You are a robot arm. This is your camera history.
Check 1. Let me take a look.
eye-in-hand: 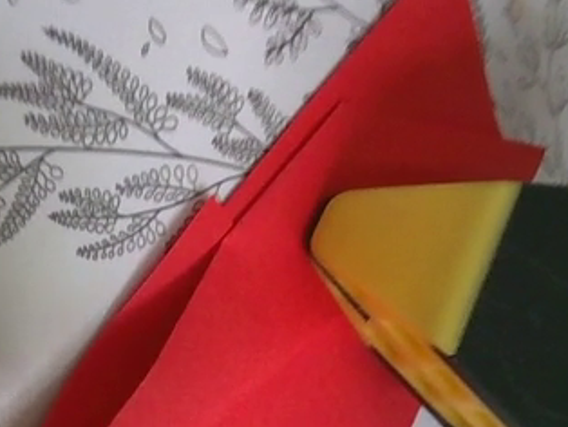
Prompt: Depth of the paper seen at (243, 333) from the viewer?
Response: 0.14 metres

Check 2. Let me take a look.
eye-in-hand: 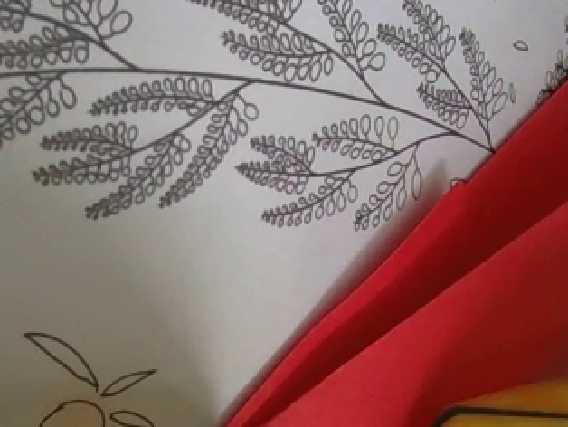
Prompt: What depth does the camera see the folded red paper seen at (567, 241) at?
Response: 0.13 metres

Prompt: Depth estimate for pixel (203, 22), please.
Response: 0.08 metres

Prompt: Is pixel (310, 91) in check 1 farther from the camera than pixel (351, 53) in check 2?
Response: yep

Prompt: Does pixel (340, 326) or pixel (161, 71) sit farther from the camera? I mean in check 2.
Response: pixel (340, 326)

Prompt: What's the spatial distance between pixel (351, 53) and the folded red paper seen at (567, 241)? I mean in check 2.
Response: 0.06 metres

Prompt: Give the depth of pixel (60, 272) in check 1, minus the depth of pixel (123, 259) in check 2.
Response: 0.03 metres

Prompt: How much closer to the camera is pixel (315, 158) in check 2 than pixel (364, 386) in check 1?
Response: 0.08 metres

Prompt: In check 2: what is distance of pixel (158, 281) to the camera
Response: 0.08 metres

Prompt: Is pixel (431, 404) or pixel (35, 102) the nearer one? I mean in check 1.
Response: pixel (35, 102)

